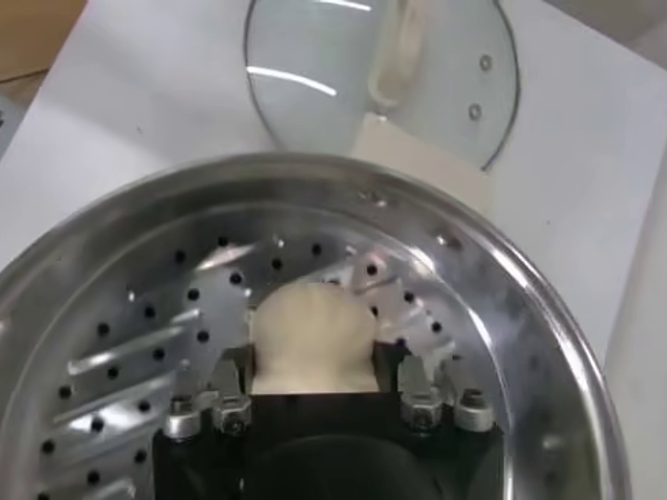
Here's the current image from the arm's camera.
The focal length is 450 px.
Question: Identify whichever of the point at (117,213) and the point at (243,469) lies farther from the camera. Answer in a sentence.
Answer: Ranking the point at (117,213) and the point at (243,469) by depth, the farther comes out as the point at (117,213).

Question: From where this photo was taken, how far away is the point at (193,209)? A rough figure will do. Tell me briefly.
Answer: The depth of the point at (193,209) is 23 centimeters.

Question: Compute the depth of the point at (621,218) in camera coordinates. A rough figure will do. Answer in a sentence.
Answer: From the look of it, the point at (621,218) is 50 centimeters from the camera.

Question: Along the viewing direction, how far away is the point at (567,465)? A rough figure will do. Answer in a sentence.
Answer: From where the picture was taken, the point at (567,465) is about 22 centimeters away.

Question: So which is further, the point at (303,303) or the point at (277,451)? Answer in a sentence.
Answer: Checking the point at (303,303) against the point at (277,451), the farther from the camera turns out to be the point at (303,303).

